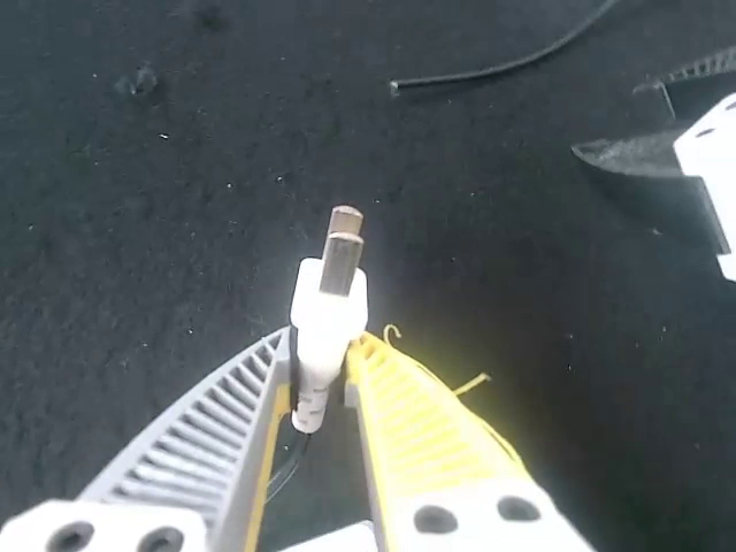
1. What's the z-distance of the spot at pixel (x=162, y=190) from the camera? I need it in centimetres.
Maybe 25.1 cm.
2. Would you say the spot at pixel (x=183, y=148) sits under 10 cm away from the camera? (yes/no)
No
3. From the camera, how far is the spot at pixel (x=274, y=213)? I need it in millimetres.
Looks like 239 mm.
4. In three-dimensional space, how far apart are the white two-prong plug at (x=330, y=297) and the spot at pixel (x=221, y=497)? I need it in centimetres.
It comes to 5.0 cm.
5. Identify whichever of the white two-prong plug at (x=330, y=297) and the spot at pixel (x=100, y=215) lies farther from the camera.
Looks like the spot at pixel (x=100, y=215).
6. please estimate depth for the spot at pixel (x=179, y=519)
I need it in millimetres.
Roughly 71 mm from the viewpoint.
